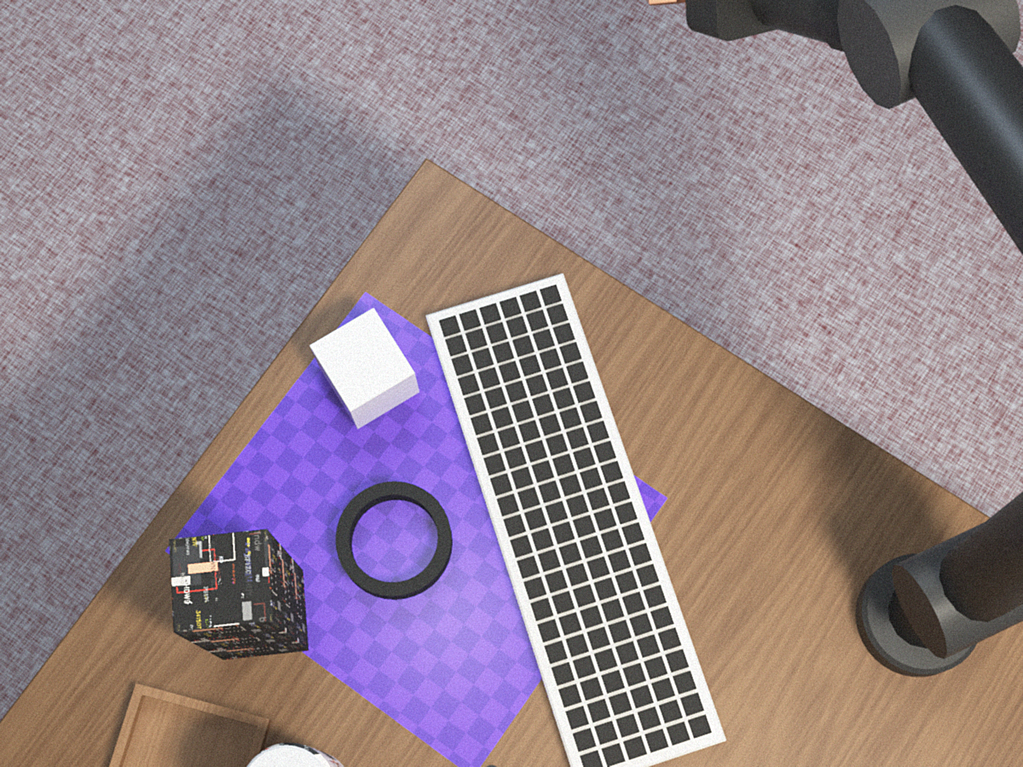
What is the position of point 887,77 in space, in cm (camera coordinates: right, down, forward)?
(23.3, -18.9, 98.3)

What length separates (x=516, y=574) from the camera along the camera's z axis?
1.36 meters

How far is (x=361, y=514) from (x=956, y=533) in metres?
0.52

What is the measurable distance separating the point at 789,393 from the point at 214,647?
54.6 cm

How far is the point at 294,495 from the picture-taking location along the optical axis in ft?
4.58

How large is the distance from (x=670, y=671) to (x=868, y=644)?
168mm

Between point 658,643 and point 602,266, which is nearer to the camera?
point 658,643

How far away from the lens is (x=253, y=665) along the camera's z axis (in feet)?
4.45

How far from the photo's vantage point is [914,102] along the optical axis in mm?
2170

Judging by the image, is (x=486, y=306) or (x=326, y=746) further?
(x=486, y=306)

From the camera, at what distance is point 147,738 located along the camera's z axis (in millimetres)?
1337

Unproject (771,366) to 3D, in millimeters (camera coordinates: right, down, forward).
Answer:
(339, -22, 2070)

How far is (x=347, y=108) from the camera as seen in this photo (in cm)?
217.6

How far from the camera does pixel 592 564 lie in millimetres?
1359

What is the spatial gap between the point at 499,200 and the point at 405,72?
231mm

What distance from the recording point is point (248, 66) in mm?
2195

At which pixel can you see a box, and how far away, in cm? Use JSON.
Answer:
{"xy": [238, 595], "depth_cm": 117.2}

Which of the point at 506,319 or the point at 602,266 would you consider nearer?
the point at 506,319
